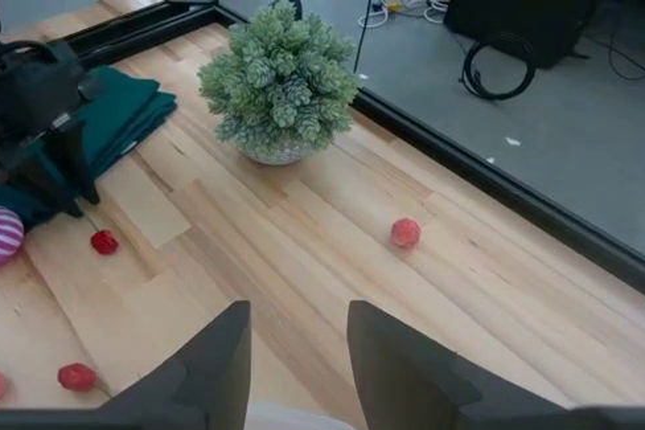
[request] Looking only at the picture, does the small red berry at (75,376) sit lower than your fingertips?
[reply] Yes.
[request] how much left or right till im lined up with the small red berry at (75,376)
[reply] 147 millimetres left, roughly.
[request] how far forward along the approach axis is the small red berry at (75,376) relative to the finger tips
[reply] Approx. 158 millimetres.
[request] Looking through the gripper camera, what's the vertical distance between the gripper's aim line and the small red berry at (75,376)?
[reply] Looks like 143 millimetres down.
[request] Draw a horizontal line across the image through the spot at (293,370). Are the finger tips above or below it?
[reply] The finger tips appear above the spot at (293,370) in the image.
